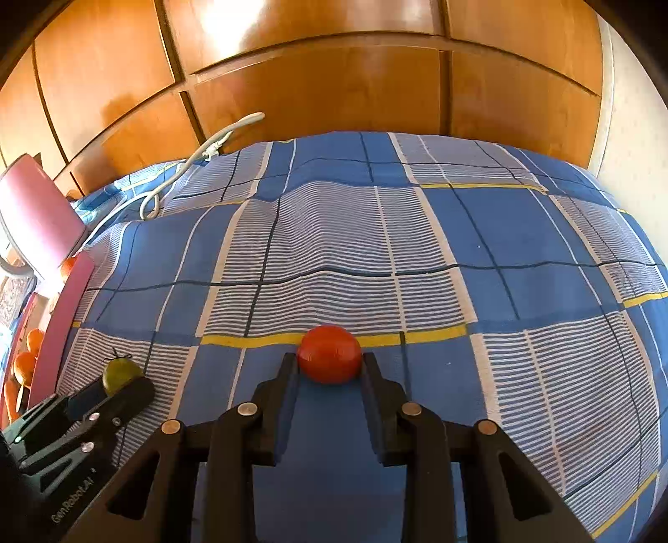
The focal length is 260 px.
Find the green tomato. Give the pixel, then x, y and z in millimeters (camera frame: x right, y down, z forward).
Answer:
[119,374], at (-128, 50, 111)

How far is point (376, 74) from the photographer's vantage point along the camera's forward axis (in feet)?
0.839

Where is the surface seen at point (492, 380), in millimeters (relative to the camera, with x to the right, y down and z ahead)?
(83, 45, 106)

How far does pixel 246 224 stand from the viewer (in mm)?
210

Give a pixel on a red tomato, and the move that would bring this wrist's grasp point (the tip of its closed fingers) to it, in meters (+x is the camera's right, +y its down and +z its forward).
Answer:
(329,354), offset (-0.001, -0.009, -0.020)

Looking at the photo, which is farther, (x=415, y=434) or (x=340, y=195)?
(x=340, y=195)

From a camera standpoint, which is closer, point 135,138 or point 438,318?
point 438,318

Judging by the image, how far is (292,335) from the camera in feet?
0.470

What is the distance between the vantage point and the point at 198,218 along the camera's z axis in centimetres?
22.5

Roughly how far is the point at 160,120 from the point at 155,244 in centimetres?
26.7

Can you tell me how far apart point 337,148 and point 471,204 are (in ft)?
0.566

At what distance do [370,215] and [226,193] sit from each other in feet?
0.576

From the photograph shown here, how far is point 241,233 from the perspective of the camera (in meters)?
0.205

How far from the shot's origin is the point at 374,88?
10.78 inches

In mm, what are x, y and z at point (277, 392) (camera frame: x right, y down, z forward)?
(-19, 37, 87)

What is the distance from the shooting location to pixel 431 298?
14.4cm

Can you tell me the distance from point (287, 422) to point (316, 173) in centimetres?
23.2

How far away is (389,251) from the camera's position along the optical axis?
17.3 centimetres

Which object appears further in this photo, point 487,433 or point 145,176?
point 145,176
